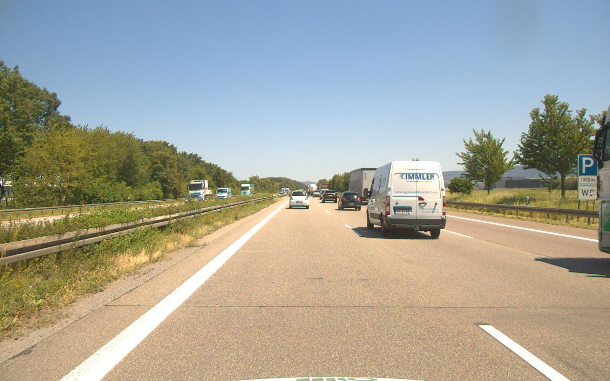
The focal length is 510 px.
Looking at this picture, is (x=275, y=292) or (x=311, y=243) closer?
(x=275, y=292)

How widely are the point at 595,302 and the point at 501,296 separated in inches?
48.0

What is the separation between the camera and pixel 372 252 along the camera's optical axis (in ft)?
41.1

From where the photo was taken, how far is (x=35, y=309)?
640 centimetres

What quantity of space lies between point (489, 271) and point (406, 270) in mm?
1584

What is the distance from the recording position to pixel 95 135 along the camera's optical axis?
71.3 meters

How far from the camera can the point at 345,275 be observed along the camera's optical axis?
917 cm

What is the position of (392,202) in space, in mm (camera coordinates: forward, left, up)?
(15869, -2560, -439)

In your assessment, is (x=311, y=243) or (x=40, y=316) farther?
(x=311, y=243)

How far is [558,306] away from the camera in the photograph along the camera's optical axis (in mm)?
6758

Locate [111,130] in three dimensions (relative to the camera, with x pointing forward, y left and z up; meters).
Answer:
(76.70, 29.70, 8.06)

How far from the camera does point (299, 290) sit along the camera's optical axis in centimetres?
787

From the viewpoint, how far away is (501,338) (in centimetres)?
524

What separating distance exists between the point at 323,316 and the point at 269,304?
101 centimetres

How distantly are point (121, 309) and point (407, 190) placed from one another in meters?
10.8

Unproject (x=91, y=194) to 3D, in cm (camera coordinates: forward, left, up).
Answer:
(6520, 2776, -85)

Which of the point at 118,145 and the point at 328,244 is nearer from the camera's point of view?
the point at 328,244

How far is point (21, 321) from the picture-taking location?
19.3 ft

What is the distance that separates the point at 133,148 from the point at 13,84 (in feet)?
64.1

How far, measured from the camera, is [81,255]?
913 cm

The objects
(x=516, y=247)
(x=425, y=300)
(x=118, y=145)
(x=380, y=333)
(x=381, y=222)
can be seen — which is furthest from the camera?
(x=118, y=145)

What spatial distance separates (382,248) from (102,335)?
357 inches

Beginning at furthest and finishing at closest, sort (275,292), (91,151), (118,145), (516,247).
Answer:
(118,145), (91,151), (516,247), (275,292)
